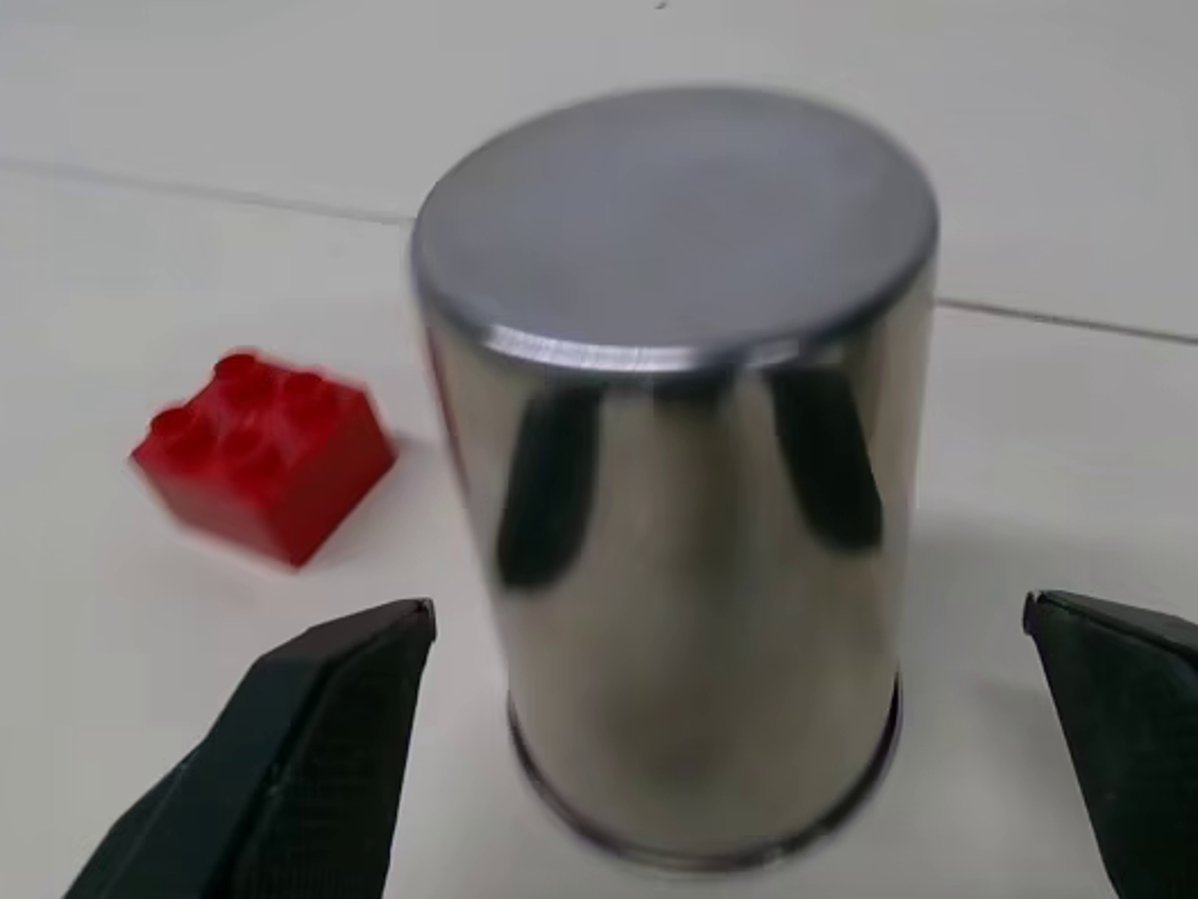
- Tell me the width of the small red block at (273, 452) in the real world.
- 3.5cm
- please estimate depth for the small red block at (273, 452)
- 16.6cm
